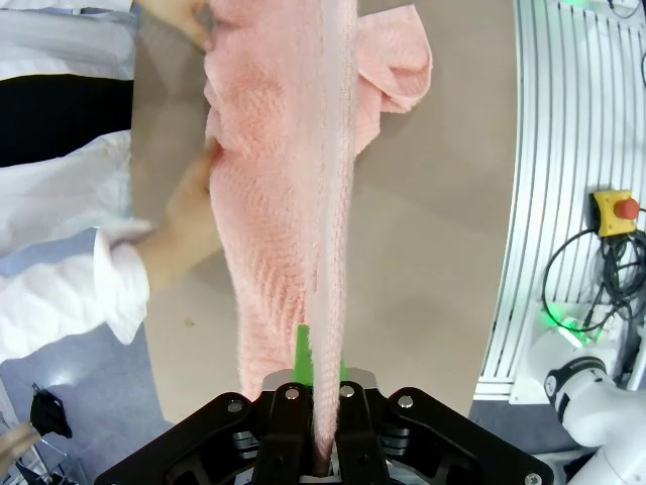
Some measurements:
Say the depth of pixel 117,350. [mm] 1800
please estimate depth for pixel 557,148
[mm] 550
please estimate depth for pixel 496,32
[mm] 408
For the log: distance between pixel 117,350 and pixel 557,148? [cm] 215.7
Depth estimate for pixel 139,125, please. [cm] 52.6
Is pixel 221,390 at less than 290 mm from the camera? No.
